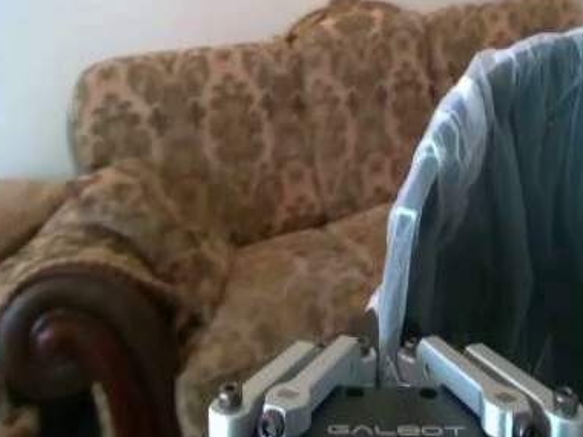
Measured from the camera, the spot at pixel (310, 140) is 1.75 metres away.
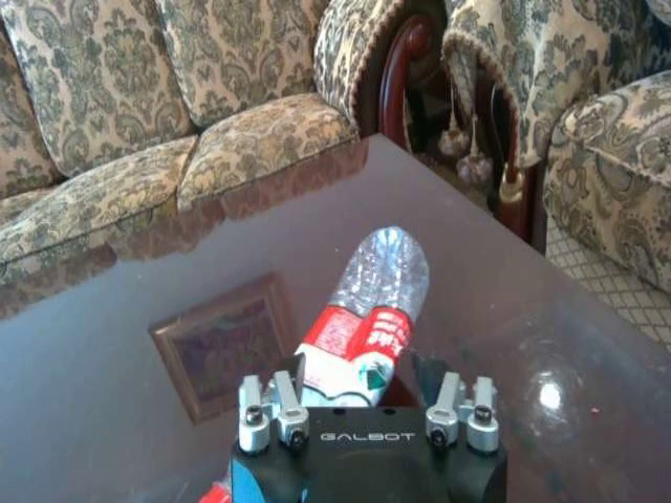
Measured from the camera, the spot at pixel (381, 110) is 0.97 metres away.
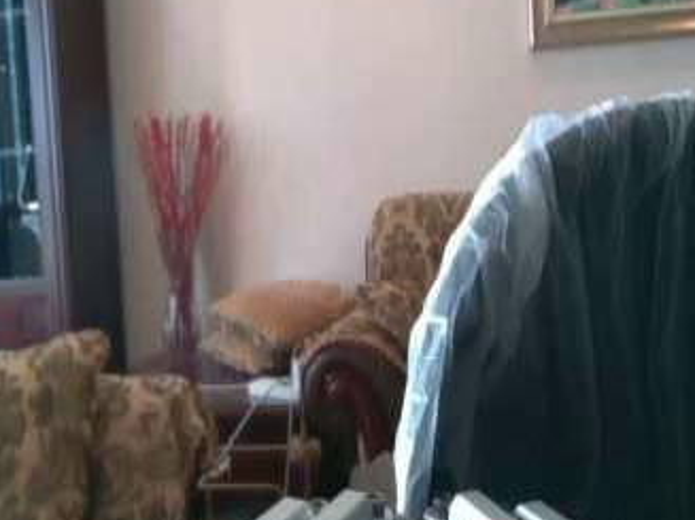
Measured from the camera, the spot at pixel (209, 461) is 1.56 metres away.
